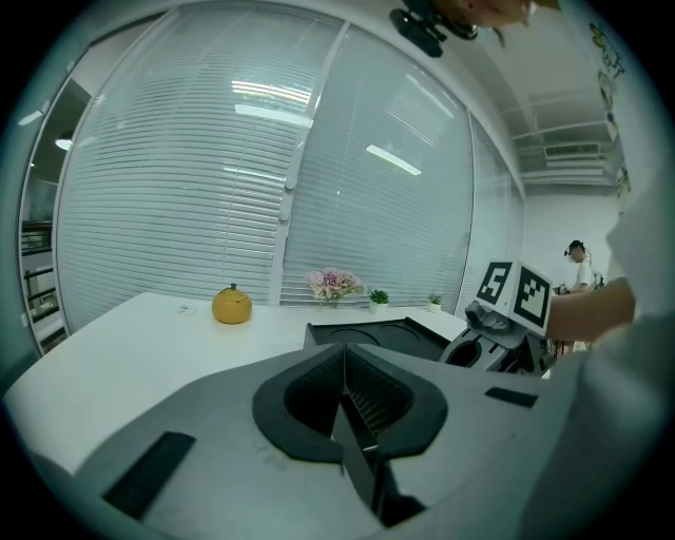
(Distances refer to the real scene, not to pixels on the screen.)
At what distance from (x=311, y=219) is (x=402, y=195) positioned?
0.395 m

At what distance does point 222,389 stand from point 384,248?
61.6 centimetres

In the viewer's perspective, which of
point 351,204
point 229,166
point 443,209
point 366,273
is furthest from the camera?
point 443,209

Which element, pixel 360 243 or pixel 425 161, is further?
pixel 425 161

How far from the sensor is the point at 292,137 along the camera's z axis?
1.354 feet

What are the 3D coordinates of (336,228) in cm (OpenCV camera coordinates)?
(-0.4, -13.5, 52.3)

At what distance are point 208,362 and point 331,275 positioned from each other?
0.373 m

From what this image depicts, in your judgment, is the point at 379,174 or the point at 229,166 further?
the point at 379,174

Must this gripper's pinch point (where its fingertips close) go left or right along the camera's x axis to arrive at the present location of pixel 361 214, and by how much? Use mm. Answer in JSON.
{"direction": "right", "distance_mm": 75}

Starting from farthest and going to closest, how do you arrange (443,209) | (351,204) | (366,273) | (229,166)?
(443,209) > (366,273) > (351,204) > (229,166)

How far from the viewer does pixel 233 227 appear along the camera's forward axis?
1.324ft

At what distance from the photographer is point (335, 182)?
495 millimetres

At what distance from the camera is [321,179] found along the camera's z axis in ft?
1.559

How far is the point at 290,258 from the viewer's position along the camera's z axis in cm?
48.4

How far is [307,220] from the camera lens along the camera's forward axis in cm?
48.4

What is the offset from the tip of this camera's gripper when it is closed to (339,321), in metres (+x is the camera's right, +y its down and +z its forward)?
(-0.005, 0.103, 0.348)

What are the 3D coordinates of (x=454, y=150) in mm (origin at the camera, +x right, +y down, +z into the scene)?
(694, -709, 694)

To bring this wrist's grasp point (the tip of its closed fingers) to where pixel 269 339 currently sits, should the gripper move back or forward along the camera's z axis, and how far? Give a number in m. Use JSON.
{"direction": "forward", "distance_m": 0.199}

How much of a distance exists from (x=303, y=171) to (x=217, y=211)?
0.284 metres

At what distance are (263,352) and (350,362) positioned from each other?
24.5cm

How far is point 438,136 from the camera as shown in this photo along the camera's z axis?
634mm

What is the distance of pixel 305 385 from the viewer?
0.207ft

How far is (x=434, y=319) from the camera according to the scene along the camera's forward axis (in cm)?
57.3

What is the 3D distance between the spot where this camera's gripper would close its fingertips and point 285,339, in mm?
265

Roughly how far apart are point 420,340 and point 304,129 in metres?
0.666

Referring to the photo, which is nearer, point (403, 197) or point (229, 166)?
point (229, 166)

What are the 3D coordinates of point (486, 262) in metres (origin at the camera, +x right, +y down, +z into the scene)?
(1.198, -0.051, 1.007)
